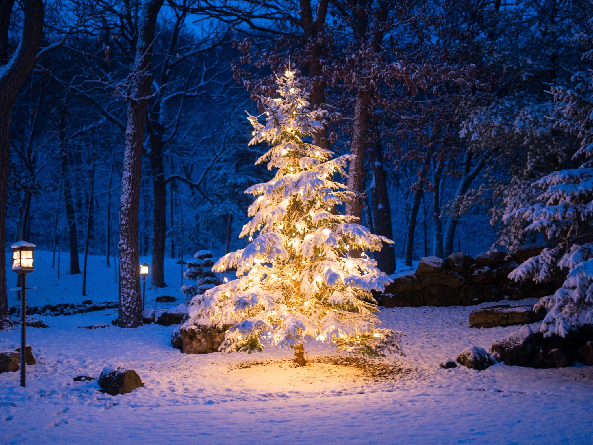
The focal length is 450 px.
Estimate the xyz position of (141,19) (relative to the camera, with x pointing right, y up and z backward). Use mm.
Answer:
(-4328, 5670, -12260)

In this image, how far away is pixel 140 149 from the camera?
40.4 feet

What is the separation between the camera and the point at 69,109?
2276 centimetres

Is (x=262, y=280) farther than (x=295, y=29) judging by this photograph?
No

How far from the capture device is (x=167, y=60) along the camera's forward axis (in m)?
18.6

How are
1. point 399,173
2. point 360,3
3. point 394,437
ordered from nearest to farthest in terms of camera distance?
1. point 394,437
2. point 360,3
3. point 399,173

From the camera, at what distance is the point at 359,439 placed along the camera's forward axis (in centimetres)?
494

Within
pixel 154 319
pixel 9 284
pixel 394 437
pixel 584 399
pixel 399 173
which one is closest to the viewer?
pixel 394 437

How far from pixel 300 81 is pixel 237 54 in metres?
10.6

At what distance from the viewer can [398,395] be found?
22.2 feet

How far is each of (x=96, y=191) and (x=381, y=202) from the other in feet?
60.8

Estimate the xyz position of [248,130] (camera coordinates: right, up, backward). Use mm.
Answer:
(-2803, 5336, -25908)

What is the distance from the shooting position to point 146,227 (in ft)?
114

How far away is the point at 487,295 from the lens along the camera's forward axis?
1364 cm

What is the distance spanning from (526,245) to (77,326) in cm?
1317

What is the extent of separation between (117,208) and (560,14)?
2785 centimetres

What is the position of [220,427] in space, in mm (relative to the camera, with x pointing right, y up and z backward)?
(-922, -2474, -5349)

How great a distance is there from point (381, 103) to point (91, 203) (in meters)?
14.6

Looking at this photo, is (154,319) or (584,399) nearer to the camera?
(584,399)

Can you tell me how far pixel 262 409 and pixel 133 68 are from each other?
10250mm

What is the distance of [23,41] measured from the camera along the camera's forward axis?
10.0m

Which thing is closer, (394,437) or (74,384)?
(394,437)

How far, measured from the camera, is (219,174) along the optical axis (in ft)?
95.6
